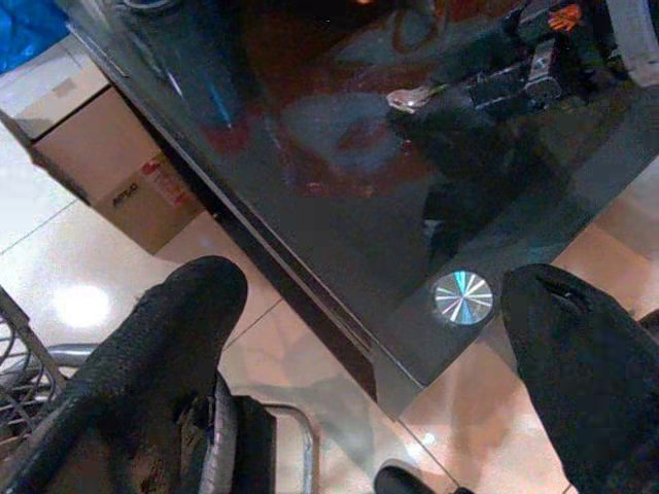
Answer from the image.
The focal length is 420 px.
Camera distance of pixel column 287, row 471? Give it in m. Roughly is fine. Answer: Its depth is about 0.68 m.
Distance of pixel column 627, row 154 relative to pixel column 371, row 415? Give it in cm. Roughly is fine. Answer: Straight line: 60 cm.
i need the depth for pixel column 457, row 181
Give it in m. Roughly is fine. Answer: Approximately 0.23 m.
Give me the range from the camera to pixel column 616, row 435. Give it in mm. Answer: Roughly 63 mm.
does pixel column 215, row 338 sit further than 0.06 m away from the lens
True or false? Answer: true
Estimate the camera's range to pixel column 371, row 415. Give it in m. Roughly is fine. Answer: 0.71 m.
